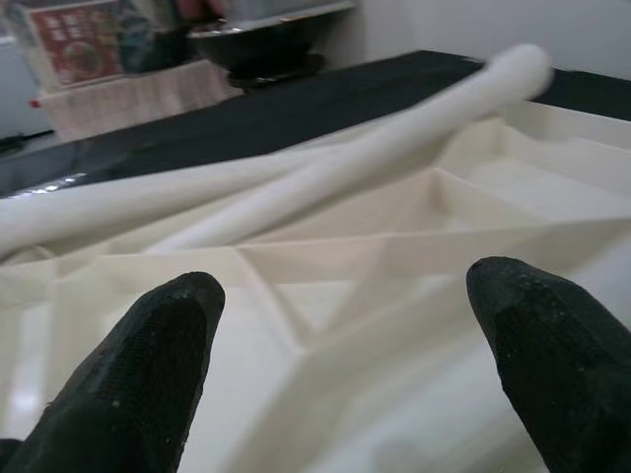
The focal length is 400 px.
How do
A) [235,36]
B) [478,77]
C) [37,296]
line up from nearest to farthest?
[37,296] < [478,77] < [235,36]

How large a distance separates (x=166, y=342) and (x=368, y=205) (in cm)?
25.1

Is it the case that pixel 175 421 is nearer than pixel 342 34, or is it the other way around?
pixel 175 421

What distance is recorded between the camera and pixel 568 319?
0.067 meters

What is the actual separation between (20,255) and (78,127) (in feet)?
3.041

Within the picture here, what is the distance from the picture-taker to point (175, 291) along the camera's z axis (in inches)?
3.27

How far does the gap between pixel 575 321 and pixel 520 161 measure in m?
0.339

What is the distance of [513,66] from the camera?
13.57 inches

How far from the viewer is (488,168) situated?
359 millimetres

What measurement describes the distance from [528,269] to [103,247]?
289 mm

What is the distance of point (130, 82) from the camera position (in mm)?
1054

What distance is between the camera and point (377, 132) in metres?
0.331

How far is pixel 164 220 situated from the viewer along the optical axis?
308 mm

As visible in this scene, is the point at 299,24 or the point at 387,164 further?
the point at 299,24

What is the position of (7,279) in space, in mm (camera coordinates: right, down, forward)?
(-215, 30, 273)

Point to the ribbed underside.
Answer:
[394, 256]

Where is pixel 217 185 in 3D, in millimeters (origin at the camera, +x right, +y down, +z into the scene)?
(-83, -40, 321)

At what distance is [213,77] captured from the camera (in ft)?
3.700
